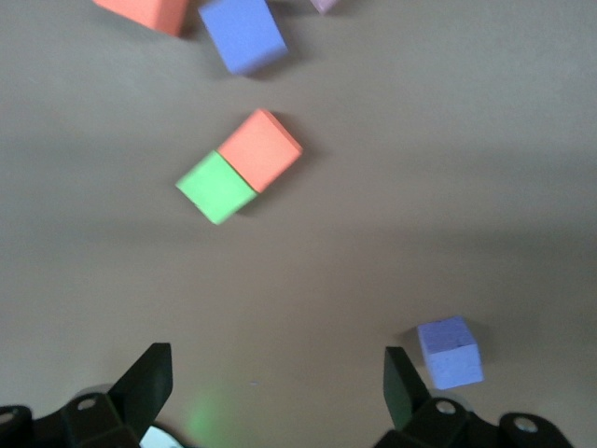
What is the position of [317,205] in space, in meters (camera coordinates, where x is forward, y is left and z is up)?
(0.450, -0.020, 0.028)

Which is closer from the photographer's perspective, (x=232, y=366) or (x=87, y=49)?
(x=87, y=49)

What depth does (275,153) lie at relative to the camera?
1.221 feet

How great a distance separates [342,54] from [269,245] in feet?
0.796

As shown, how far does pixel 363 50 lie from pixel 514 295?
0.366 meters

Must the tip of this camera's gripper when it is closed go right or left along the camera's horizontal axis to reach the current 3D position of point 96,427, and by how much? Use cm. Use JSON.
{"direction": "left", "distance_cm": 4.2}

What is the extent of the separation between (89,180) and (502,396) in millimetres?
653

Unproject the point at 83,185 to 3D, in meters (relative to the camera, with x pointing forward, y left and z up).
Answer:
(0.457, 0.277, 0.054)

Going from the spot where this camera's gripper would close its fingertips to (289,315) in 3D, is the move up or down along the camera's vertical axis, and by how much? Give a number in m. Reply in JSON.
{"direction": "down", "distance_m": 0.059}

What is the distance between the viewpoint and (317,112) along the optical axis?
16.27 inches

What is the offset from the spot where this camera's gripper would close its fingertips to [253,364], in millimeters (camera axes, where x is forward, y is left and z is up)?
(373, 61, -141)

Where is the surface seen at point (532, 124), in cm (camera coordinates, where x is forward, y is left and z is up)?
(40.5, -26.1, 11.7)

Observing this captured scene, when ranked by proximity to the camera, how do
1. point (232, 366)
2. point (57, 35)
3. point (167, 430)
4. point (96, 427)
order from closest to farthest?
1. point (96, 427)
2. point (57, 35)
3. point (232, 366)
4. point (167, 430)

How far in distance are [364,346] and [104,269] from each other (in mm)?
379

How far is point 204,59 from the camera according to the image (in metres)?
0.401

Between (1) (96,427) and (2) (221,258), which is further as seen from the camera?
(2) (221,258)

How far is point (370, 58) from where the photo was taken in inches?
15.40

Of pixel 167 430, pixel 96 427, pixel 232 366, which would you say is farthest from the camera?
pixel 167 430

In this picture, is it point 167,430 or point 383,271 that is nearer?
point 383,271

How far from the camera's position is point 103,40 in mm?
399

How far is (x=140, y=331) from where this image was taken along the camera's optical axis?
52.8cm

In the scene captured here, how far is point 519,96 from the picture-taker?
39.6 centimetres

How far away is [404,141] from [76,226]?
43.4 cm

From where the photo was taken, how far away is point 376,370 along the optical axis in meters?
0.529

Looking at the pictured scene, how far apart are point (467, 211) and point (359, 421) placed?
363mm

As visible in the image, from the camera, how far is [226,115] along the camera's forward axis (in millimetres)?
419

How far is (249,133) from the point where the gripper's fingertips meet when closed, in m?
0.261
